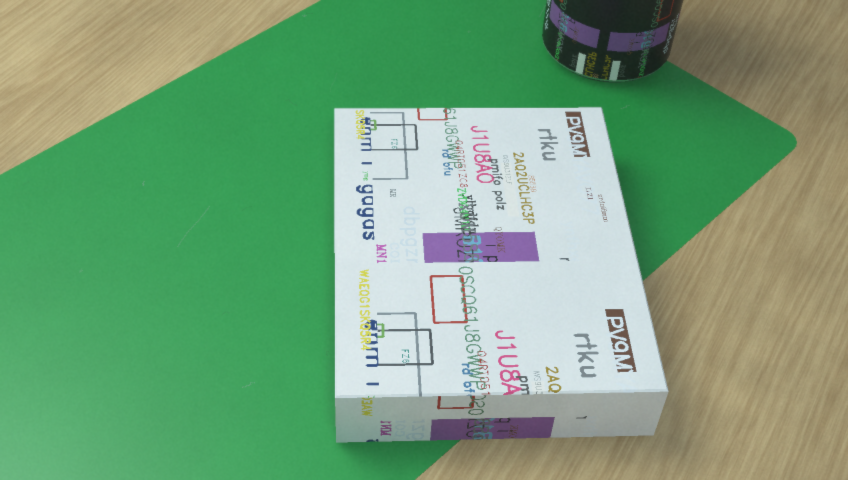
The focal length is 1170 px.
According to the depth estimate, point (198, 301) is 533 mm from the camera.
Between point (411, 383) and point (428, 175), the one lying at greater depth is point (428, 175).
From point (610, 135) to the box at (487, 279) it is 155 mm.
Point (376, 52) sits 660 mm from the camera.
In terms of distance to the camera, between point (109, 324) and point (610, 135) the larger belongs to point (610, 135).
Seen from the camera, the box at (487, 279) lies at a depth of 505 mm.
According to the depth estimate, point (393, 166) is 550 mm from the camera.
